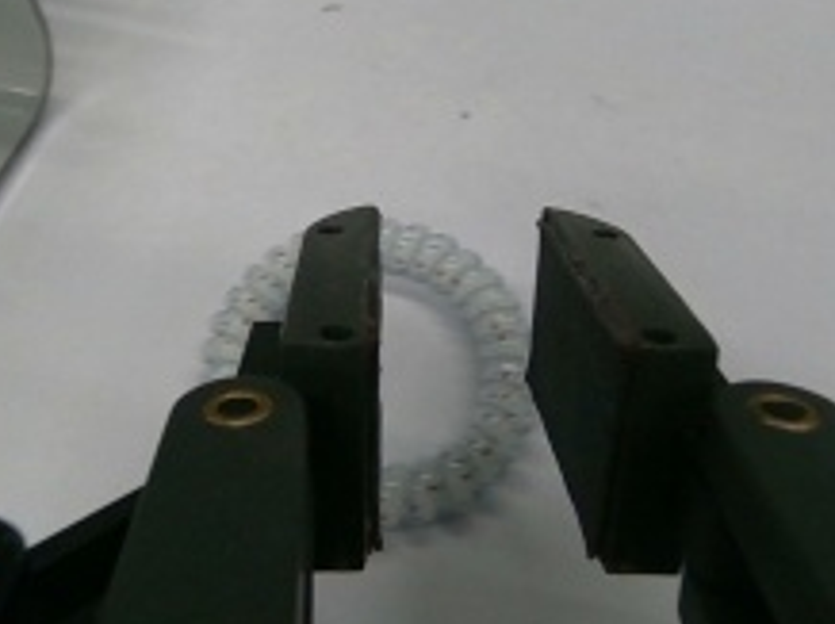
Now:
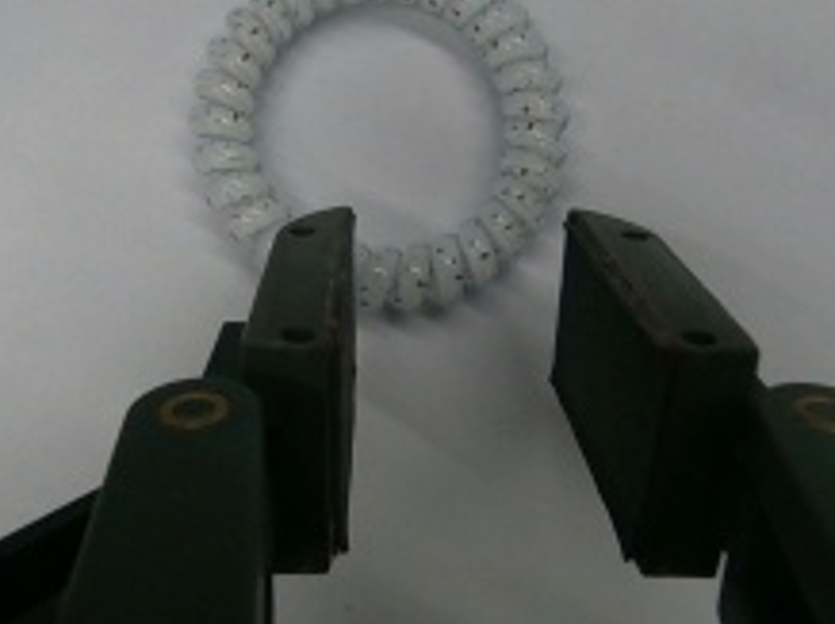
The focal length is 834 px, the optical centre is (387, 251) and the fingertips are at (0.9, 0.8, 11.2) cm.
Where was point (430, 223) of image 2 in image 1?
[432, 442]
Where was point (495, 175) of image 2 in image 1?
[480, 388]
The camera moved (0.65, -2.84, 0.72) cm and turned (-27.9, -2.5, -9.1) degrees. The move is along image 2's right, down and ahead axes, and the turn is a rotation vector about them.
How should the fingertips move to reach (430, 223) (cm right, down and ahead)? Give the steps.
Match in image 1: (432, 442)
Lens distortion: small
Without the rotation = (432, 442) rotated by (27.9, 2.5, 9.1) degrees = (472, 37)
Shift in y = 37 - 223 = -186 px
Pixels from centre = 37 - 251 = -214 px
Depth = (focal length * move down - pixels from centre * move ahead) / shift = (834 * (-2.84) - (-214) * 0.72) / (-186) = (-2368.56 - (-154.08)) / (-186) = -2214.48 / (-186) = 11.9 cm
Right of the camera = (x - centre x) * depth / focal length = (430 - 387) * 11.9 / 834 = 0.6 cm
Down from the camera = (y - centre y) * depth / focal length = (223 - 251) * 11.9 / 834 = -0.4 cm
From the fingertips = (right, down, depth) - fingertips = (0.6, -0.4, 11.9) - (0.9, 0.8, 11.2) = (-0.3, -1.2, 0.7) cm
Between the fingers? maybe
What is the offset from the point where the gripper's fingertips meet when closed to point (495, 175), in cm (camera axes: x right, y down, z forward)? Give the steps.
Match in image 1: (480, 388)
Lens distortion: small
Without the rotation = (480, 388) rotated by (27.9, 2.5, 9.1) degrees = (532, -11)
Shift in y = -11 - 175 = -186 px
Pixels from centre = -11 - 251 = -262 px
Depth = (focal length * move down - pixels from centre * move ahead) / shift = (834 * (-2.84) - (-262) * 0.72) / (-186) = (-2368.56 - (-188.64)) / (-186) = -2179.92 / (-186) = 11.7 cm
Right of the camera = (x - centre x) * depth / focal length = (495 - 387) * 11.7 / 834 = 1.5 cm
Down from the camera = (y - centre y) * depth / focal length = (175 - 251) * 11.7 / 834 = -1.1 cm
From the fingertips = (right, down, depth) - fingertips = (1.5, -1.1, 11.7) - (0.9, 0.8, 11.2) = (0.6, -1.9, 0.5) cm
Between the fingers? maybe
